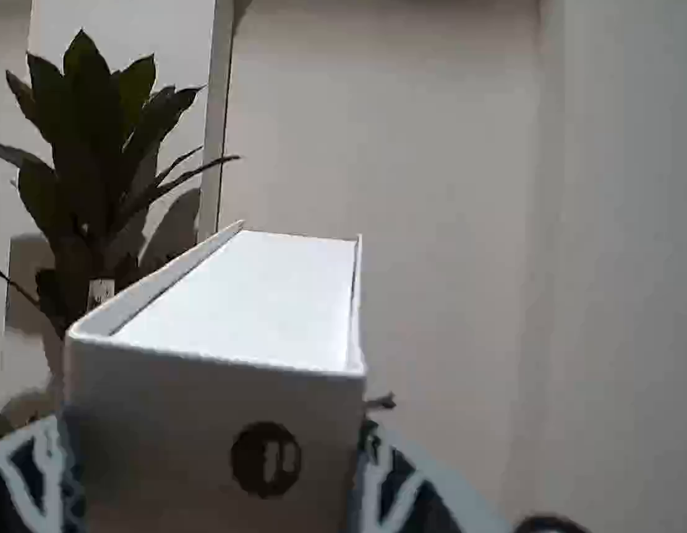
1. Depth of point 112,460 from the viewer? Give it in feet.
0.4ft, roughly.
2. Estimate how far from the lens point 345,17 is. Give it in feet.
Maybe 5.1ft.
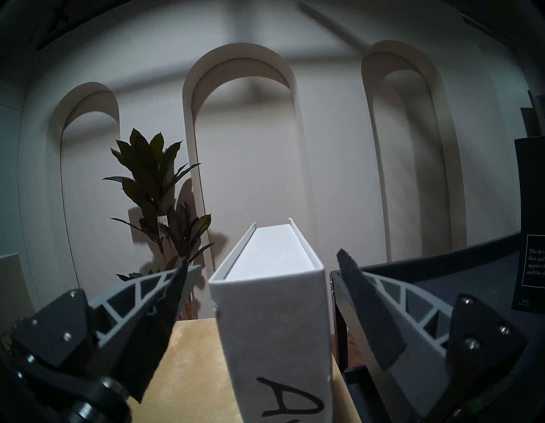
3. Depth of point 231,244 from the viewer? Give it in feet.
5.3ft, roughly.
4. Estimate how far from the lens point 76,215 is. Give it in feet.
Maybe 5.0ft.
